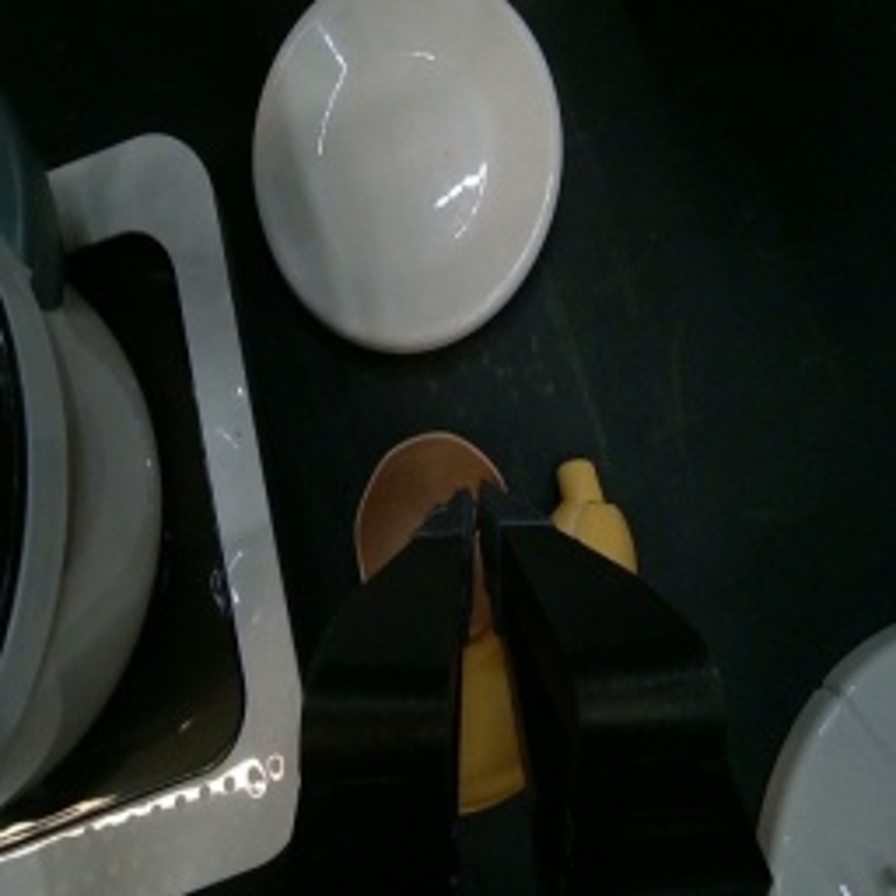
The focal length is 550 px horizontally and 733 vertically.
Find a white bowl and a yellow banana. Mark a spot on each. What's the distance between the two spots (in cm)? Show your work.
White bowl: at (418, 159), depth ≈ 17.8 cm
Yellow banana: at (582, 523), depth ≈ 15.6 cm
Gap across the image ≈ 9.9 cm
Depth gap = 17.8 - 15.6 = 2.2 cm
Distance = √(gap across the image² + depth gap²) = √(9.9² + 2.2²) = 10.1 cm
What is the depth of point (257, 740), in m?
0.138
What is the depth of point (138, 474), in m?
0.130
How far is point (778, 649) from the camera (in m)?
0.166
